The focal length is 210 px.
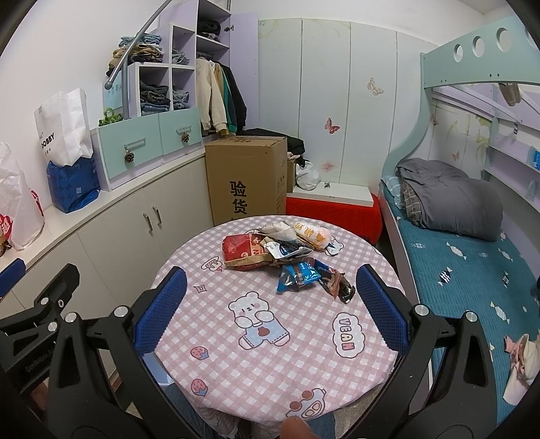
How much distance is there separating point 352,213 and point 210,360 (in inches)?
55.65

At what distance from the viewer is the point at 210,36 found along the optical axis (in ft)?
3.883

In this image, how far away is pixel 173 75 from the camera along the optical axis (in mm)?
1059

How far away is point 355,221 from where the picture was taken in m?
1.491

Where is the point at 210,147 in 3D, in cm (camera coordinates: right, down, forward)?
(-36.3, -36.5, 117.2)

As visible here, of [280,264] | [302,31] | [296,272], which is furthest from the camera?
[302,31]

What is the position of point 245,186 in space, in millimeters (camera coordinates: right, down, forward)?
(-155, -130, 1237)

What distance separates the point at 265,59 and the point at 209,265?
1698 millimetres

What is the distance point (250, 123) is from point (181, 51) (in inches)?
33.81

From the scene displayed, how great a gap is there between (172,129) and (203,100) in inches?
12.72

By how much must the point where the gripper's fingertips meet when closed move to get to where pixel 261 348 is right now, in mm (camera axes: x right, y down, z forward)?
(-18, 196, 160)

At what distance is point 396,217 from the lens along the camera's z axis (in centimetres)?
120.0

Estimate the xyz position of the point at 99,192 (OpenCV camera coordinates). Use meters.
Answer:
(-0.806, -0.071, 0.725)

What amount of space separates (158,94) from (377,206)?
1.678 metres

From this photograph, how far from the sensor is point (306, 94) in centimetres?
151.1

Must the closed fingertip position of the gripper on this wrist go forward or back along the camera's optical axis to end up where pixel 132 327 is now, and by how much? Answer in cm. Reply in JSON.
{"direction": "back", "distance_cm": 7.2}

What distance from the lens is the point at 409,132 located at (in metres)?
1.370

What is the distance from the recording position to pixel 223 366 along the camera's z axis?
0.832 ft

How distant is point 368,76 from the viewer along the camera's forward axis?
4.223 feet

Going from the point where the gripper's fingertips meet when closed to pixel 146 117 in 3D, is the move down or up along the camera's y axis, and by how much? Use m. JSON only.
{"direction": "up", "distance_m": 0.493}

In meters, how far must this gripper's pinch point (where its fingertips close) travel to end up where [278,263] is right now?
0.323

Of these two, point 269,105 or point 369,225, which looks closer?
point 369,225

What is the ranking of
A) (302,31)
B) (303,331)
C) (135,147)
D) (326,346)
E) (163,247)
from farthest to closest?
(302,31), (163,247), (135,147), (303,331), (326,346)

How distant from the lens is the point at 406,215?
1170mm

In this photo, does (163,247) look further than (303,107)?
No

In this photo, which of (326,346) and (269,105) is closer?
(326,346)

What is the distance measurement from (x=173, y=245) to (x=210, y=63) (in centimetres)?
123.0
